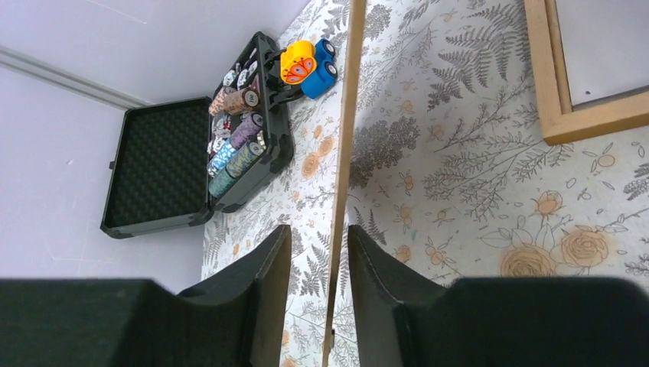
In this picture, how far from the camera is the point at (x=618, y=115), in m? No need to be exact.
About 0.22 meters from the camera.
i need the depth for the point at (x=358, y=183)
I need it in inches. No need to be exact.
The camera is 16 inches from the point at (x=358, y=183).
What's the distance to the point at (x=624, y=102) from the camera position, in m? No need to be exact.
The point at (x=624, y=102) sits about 0.22 meters away.
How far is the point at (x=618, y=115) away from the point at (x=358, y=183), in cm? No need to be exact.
That's roughly 26 centimeters.
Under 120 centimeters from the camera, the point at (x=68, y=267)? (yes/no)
yes
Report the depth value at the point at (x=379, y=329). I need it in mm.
Around 61 millimeters.
